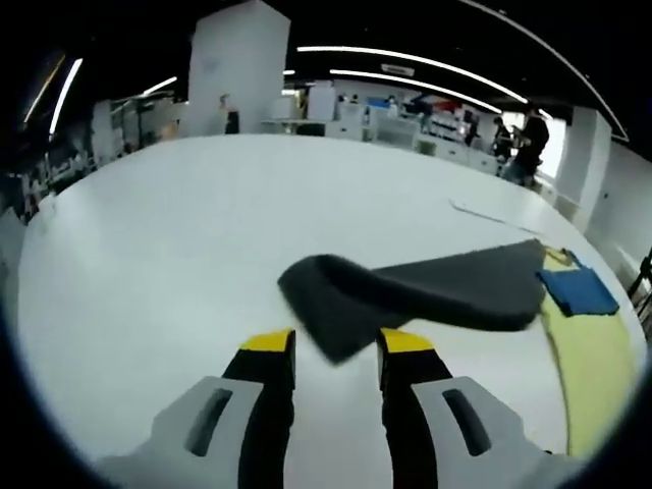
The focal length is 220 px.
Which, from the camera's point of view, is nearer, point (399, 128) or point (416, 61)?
point (399, 128)

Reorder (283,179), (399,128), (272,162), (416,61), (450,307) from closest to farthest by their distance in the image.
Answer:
(450,307) < (283,179) < (272,162) < (399,128) < (416,61)

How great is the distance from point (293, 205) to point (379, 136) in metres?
2.074

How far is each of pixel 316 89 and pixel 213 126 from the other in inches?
50.90

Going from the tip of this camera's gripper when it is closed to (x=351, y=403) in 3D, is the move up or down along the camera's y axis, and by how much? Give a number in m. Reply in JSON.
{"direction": "down", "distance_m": 0.046}

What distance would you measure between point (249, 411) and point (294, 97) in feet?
8.655

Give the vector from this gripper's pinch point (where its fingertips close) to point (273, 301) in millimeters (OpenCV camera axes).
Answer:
(-46, -2, 36)

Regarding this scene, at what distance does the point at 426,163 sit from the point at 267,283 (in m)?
0.713

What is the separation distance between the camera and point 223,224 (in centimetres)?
24.5

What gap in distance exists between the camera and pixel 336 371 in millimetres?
117

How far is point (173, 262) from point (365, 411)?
216 millimetres

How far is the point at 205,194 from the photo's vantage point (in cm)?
31.8

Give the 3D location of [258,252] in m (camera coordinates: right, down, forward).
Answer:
(-0.078, 0.013, 0.209)

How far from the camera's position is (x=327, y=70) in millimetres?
4665

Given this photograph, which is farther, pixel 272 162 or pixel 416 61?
pixel 416 61

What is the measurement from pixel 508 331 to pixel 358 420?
0.158 meters

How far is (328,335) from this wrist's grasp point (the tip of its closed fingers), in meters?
0.019

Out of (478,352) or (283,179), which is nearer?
(478,352)

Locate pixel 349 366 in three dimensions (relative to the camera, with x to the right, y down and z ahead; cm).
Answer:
(0.9, 8.1, 12.1)

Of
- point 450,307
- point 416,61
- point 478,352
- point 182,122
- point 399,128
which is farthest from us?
point 416,61

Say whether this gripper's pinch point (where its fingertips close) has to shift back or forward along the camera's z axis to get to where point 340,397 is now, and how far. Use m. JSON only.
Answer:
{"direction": "back", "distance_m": 0.022}

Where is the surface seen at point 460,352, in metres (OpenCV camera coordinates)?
(0.095, 0.086, 0.127)

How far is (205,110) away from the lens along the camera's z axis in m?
1.981

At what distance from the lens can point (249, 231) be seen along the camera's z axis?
237 mm

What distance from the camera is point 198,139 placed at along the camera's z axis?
988mm

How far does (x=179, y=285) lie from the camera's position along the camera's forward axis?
0.155 metres

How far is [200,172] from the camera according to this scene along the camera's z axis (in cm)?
42.3
